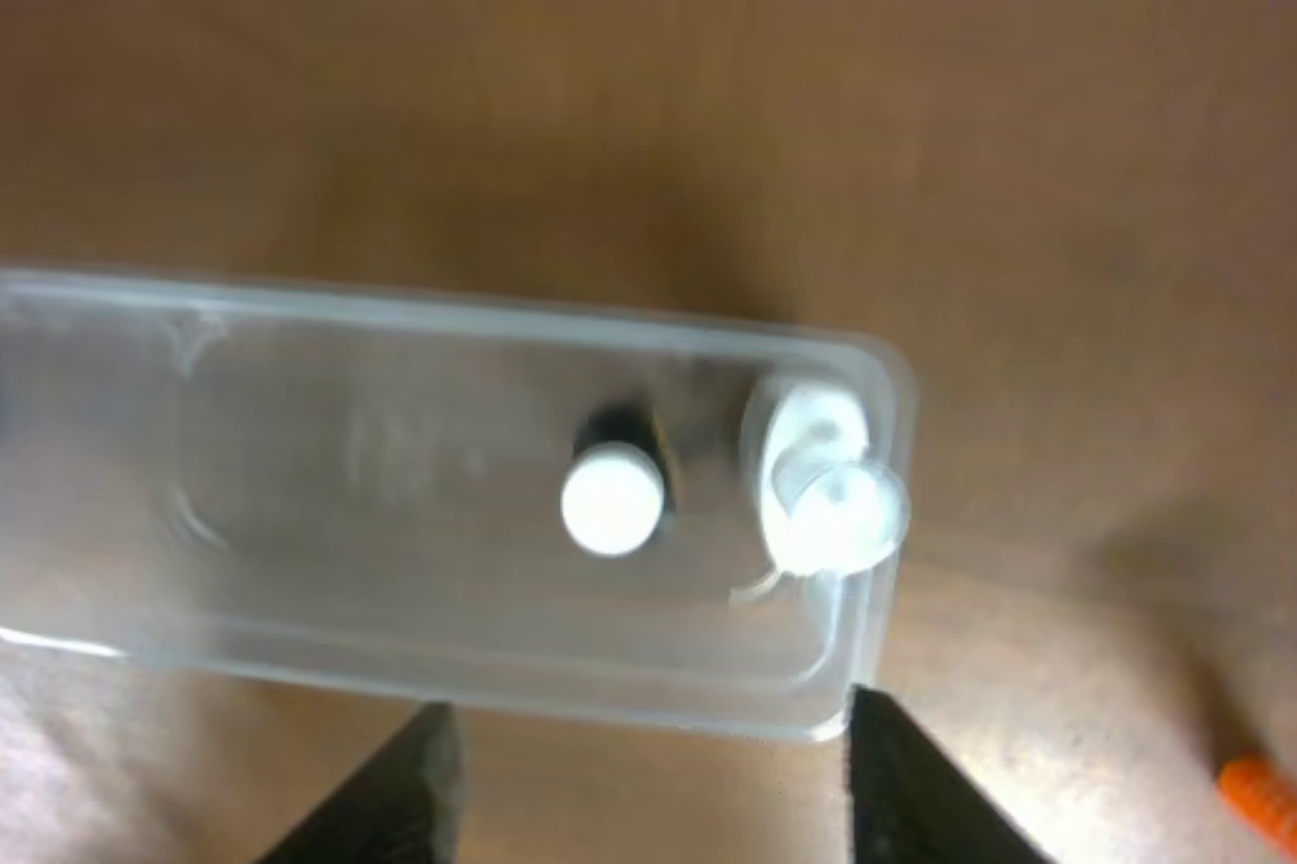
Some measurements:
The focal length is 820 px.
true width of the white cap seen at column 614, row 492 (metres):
0.031
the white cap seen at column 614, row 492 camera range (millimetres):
243
